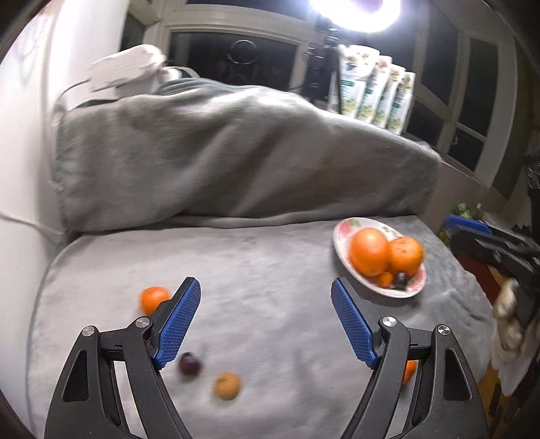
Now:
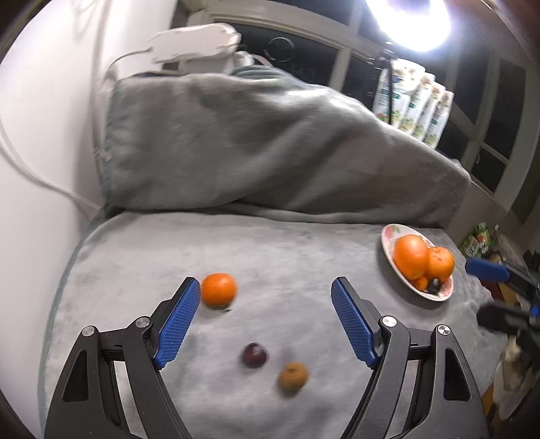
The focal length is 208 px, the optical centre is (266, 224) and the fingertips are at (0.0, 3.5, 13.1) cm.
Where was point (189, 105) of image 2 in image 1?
[121, 129]
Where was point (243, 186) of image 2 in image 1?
[179, 199]
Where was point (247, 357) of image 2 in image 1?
[182, 366]
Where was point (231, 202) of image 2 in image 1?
[174, 216]
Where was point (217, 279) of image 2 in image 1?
[151, 292]
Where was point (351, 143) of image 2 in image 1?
[288, 139]
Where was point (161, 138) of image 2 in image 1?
[102, 164]
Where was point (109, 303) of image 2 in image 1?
[71, 319]
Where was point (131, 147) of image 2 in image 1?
[78, 176]
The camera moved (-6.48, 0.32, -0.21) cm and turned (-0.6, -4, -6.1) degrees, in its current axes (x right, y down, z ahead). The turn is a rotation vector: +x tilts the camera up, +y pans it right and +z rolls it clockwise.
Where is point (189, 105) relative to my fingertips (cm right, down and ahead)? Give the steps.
Match in image 1: (121, 129)
Lens distortion: too large to triangulate
Depth ≈ 21.4 cm
Right of the camera ≈ -9.5 cm
Down from the camera ≈ -14.8 cm
Offset = (right, down, depth) - fingertips = (-9.5, -14.8, 21.4) - (0.0, 3.5, 13.1) = (-9.5, -18.3, 8.3) cm
Between the fingers? no
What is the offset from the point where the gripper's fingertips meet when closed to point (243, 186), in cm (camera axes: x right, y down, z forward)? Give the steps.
Match in image 1: (179, 199)
Lens distortion: too large to triangulate
Depth ≈ 28.0 cm
Right of the camera ≈ -3.1 cm
Down from the camera ≈ -5.3 cm
Offset = (right, down, depth) - fingertips = (-3.1, -5.3, 28.0) - (0.0, 3.5, 13.1) = (-3.1, -8.8, 14.9) cm
Between the fingers? no
